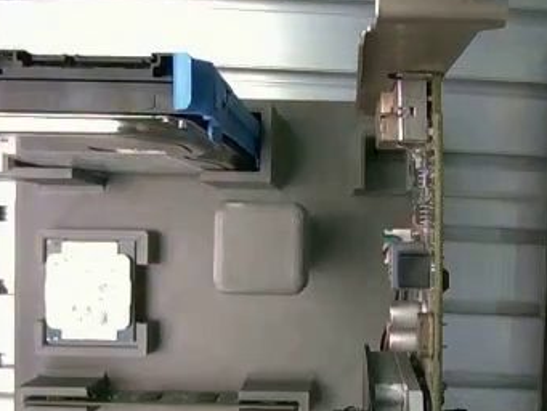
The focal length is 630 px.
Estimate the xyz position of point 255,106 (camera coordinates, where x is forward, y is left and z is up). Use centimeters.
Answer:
(30.7, 0.7, 4.6)

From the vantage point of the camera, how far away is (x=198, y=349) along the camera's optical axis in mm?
344

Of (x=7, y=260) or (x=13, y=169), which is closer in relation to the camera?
(x=13, y=169)

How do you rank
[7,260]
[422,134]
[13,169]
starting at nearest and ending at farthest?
[422,134] < [13,169] < [7,260]

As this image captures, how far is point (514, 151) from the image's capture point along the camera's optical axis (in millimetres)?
332

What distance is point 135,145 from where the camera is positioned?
0.227 metres

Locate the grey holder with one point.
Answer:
[175,172]

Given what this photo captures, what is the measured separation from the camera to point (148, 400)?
1.080 ft

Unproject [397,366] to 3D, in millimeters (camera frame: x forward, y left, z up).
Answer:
(143, -29, -38)

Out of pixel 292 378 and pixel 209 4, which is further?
pixel 209 4

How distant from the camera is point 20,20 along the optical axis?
0.372m

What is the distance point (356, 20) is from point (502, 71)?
0.084 meters

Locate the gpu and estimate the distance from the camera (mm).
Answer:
(419,254), 147 mm

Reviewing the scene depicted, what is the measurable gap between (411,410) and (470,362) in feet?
0.726

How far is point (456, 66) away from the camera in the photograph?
338 mm

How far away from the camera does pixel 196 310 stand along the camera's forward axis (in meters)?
0.345

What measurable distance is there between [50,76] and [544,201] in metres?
0.251

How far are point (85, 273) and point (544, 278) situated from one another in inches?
9.52

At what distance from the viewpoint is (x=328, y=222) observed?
33.8 centimetres
